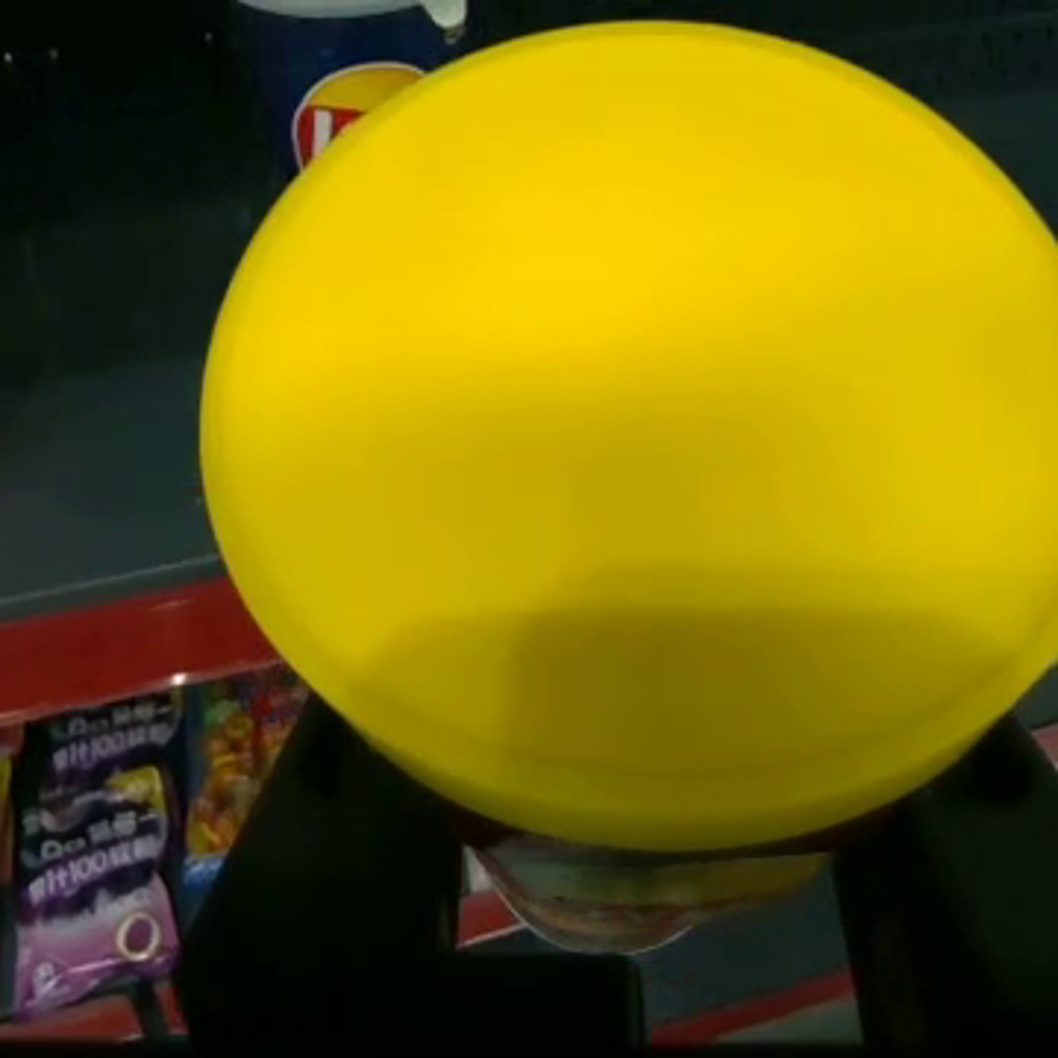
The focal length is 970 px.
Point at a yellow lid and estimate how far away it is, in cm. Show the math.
Position in the image: (659, 427)
Edges: (355, 127), (968, 740)
Apparent size = sqrt((968 - 355)^2 + (740 - 127)^2) = 867 px
True size: about 5.8 cm
Distance = focal length * true size / apparent size = 970 * 5.8 / 867 = 6.5 cm
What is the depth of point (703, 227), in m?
0.065
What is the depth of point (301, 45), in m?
0.257
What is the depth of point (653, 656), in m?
0.054
